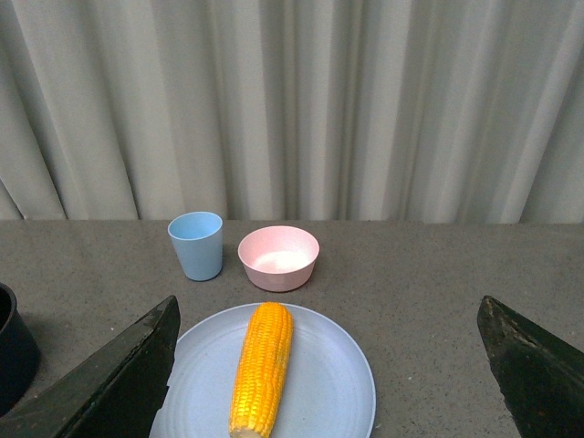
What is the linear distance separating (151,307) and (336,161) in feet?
1.30

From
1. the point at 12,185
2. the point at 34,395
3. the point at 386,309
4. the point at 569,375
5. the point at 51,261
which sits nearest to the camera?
the point at 569,375

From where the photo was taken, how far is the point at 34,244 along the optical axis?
0.64 m

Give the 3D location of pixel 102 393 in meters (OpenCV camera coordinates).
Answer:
(-0.035, 0.031, 0.066)

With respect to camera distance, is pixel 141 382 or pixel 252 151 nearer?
pixel 141 382

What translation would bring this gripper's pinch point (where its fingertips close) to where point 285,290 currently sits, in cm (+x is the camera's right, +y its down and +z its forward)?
(-1.8, 7.3, 41.9)

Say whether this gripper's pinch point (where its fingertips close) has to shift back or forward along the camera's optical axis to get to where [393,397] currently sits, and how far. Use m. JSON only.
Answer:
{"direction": "forward", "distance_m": 0.279}

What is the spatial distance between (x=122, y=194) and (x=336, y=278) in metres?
0.44

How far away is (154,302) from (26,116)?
0.41 metres

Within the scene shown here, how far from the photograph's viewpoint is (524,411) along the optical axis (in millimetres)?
82

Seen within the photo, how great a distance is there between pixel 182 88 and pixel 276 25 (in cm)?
17.8

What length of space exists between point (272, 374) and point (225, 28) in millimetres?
502

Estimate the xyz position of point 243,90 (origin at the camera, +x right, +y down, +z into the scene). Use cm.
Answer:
(-8.0, -21.6, 58.9)

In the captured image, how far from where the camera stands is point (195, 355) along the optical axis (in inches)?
16.09

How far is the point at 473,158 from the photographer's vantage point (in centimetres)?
65.8

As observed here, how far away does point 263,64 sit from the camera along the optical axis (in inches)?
22.15

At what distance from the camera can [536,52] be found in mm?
560

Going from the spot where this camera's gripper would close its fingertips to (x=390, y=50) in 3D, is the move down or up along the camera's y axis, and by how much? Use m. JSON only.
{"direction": "up", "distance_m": 0.288}

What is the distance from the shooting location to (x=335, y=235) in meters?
0.66

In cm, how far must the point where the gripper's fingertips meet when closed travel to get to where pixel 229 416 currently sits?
31.0

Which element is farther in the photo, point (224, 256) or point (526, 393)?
point (224, 256)

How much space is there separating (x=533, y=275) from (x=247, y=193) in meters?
0.50

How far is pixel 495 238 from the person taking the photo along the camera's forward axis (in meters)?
0.64

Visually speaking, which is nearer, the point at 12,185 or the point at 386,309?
the point at 386,309

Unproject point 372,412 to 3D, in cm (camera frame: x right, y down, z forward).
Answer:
(7.4, 17.5, 33.3)

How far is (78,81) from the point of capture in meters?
0.57

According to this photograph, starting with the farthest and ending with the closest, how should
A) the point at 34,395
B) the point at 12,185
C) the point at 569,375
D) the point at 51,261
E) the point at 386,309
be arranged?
the point at 12,185
the point at 51,261
the point at 386,309
the point at 34,395
the point at 569,375
